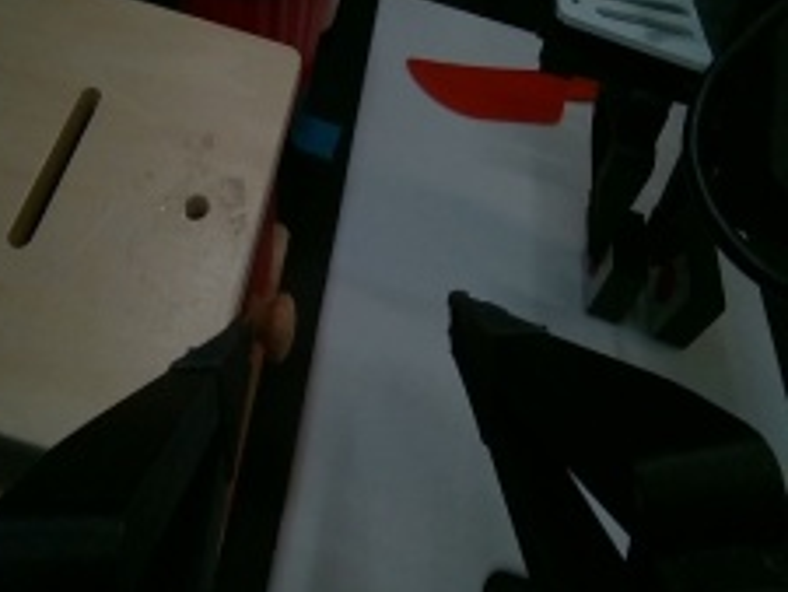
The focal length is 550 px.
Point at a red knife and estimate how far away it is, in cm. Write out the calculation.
Position in the image: (506, 89)
Opposite edges: (497, 121), (501, 69)
Span in the image = √((501 − 497)² + (121 − 69)²) = 52 px
Real span ≈ 3.8 cm
Depth = focal length × real span ÷ span in the image = 550 × 3.8 ÷ 52 = 40.2 cm
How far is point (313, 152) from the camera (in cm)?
35.1
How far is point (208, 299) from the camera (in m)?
0.175
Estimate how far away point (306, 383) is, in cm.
28.4
